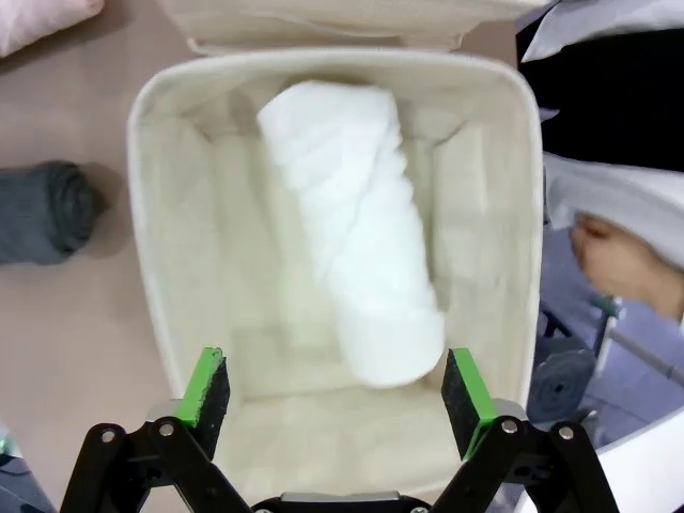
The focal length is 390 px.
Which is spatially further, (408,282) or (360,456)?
(360,456)

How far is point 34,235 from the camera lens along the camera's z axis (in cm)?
20.6

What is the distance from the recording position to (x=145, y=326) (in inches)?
12.09

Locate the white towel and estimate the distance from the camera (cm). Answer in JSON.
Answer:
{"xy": [358, 230], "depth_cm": 22.7}

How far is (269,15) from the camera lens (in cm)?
17.9

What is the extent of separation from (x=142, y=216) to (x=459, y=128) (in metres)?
0.23

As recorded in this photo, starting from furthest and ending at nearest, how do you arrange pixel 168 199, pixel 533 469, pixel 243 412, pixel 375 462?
pixel 243 412, pixel 375 462, pixel 168 199, pixel 533 469

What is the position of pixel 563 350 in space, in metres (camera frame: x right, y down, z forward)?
(0.681, 0.264, 1.040)

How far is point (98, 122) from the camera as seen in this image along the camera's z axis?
10.02 inches

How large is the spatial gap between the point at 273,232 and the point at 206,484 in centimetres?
23.9

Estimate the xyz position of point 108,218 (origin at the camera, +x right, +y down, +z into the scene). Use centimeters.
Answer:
(-19.3, -3.8, 27.8)

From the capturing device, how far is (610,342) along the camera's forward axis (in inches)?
57.48

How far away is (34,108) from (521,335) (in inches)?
16.94

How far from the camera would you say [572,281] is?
1.41m

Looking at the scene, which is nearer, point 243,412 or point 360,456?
point 360,456

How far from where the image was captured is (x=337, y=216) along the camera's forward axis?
22.4 cm

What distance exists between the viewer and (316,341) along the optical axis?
33.1 cm

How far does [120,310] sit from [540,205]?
335 millimetres
